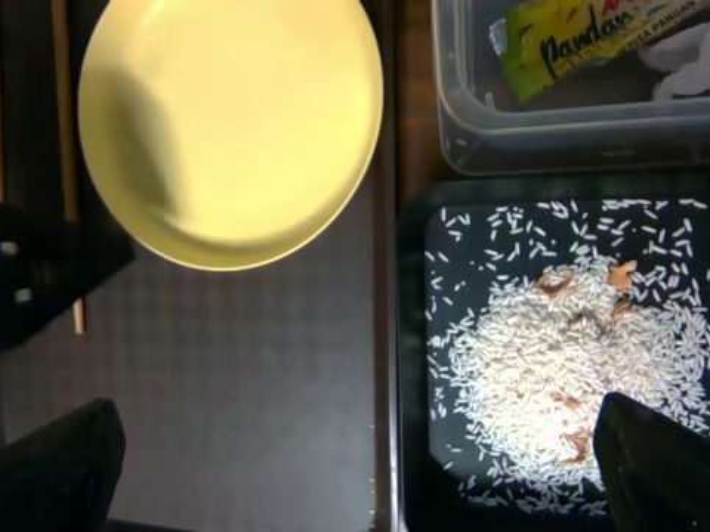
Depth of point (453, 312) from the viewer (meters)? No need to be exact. 0.26 meters.
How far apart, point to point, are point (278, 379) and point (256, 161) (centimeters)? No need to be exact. 13 centimeters.
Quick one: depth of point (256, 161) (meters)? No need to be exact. 0.28 meters.
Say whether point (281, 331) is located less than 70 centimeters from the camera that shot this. Yes.
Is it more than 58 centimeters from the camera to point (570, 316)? No.
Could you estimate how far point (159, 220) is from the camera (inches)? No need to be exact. 12 inches.
